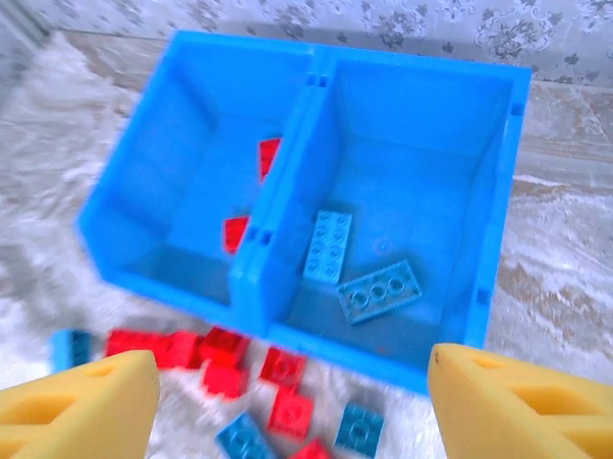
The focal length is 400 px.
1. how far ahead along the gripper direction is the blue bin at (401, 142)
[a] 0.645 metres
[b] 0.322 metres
b
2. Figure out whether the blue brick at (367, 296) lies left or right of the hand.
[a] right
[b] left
a
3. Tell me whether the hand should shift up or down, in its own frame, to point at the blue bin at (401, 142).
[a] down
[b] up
a
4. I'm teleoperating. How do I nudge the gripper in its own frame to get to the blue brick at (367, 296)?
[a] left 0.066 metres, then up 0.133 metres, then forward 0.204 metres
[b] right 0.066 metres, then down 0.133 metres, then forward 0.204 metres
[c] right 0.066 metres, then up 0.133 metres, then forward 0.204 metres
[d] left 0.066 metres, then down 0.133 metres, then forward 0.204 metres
b
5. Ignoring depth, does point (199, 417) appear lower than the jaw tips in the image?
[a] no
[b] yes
b
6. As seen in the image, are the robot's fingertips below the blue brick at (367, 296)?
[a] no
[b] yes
b
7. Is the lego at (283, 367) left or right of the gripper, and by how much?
left 0.005 metres
